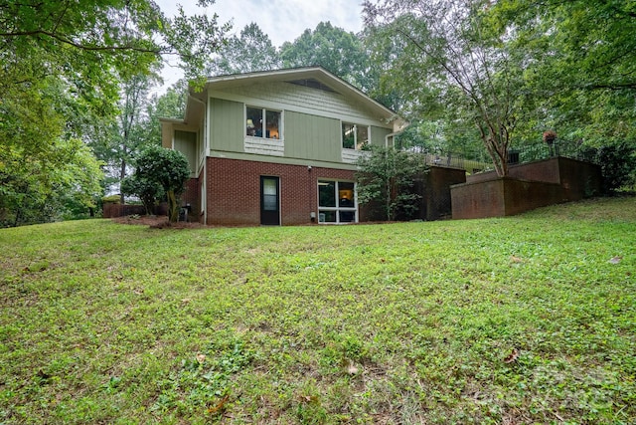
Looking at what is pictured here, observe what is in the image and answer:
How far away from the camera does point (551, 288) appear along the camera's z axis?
3242 mm

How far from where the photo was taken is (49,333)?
2920 millimetres

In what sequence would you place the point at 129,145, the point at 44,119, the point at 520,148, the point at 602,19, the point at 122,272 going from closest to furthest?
the point at 122,272, the point at 602,19, the point at 44,119, the point at 520,148, the point at 129,145

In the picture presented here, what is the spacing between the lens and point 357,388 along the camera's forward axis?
2.08 meters

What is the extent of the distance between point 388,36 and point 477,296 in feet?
28.5

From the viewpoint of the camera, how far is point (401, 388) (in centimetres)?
205

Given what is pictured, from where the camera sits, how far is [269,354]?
2461mm

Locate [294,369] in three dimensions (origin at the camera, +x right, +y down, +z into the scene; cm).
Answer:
(-17, 116, 229)

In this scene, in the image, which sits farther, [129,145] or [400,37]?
[129,145]

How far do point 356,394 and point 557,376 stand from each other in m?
1.32

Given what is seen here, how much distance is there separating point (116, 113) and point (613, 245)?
32.6ft

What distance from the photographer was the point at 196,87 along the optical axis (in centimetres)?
687

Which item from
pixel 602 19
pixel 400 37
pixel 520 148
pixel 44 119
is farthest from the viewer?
pixel 520 148

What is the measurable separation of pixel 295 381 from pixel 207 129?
983 centimetres

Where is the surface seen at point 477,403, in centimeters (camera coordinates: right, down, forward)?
(98, 117, 189)

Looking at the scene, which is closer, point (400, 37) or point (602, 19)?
point (602, 19)

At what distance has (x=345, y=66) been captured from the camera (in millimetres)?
27859

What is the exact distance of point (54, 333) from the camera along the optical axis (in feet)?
9.57

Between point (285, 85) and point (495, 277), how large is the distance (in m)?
10.3

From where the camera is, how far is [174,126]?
14.1m

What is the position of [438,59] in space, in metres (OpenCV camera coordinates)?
(3.66, -4.64, 9.38)

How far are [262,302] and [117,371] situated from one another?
1370 mm
